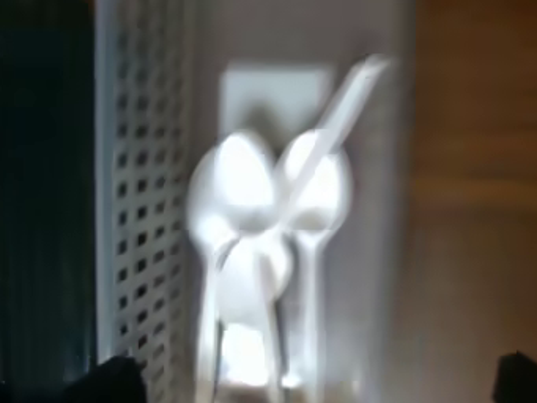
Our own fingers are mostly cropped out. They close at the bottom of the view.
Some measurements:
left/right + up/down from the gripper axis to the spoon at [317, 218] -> right 3 millimeters, down 54 millimeters
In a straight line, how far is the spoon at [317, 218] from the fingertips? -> 198 millimeters
